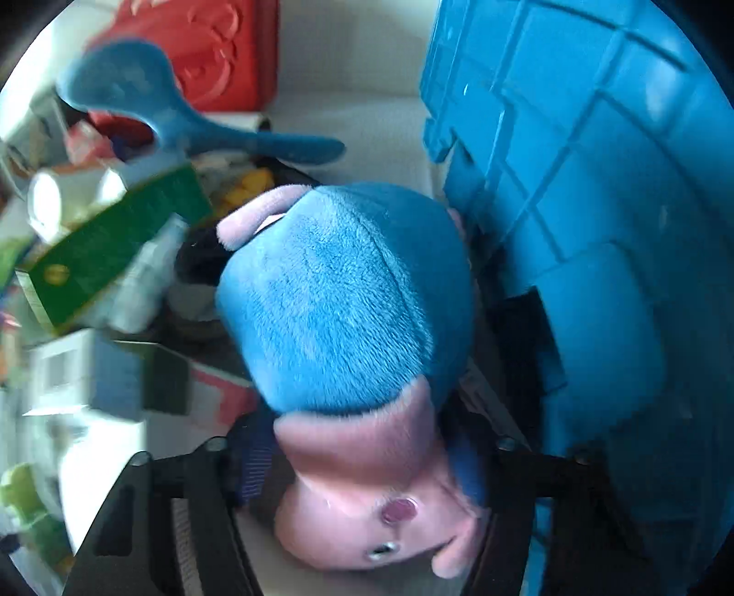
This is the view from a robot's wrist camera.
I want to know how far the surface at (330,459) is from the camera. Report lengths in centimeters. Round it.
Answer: 8 centimeters
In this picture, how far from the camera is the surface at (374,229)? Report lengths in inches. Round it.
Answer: 3 inches
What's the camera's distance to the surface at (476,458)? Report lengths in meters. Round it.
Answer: 0.07 meters
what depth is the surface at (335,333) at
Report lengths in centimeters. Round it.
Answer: 8 centimeters
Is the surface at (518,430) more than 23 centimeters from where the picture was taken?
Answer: no
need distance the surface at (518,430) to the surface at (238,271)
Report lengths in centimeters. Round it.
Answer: 17 centimeters
